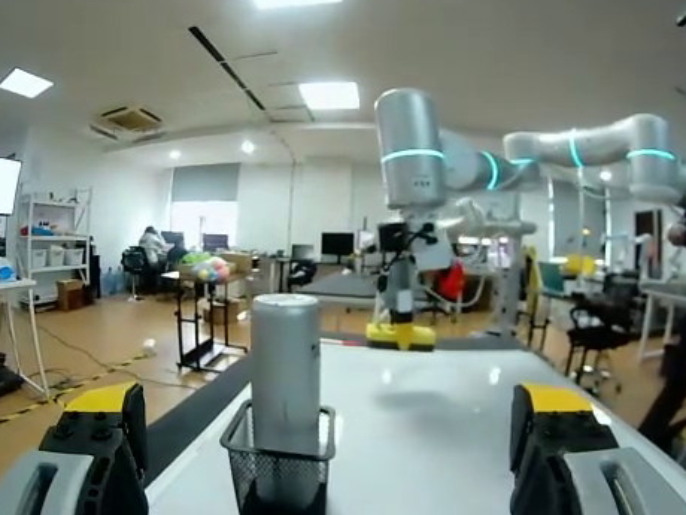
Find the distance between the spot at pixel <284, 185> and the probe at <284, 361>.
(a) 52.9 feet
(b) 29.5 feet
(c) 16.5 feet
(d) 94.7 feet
(c)

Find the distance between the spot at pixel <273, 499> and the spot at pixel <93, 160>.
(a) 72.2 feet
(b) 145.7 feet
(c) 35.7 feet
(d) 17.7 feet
(d)

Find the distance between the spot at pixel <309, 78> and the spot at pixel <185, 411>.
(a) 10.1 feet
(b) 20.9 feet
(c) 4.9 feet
(a)

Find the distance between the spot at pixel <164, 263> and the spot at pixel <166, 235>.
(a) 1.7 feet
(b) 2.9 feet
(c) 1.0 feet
(a)

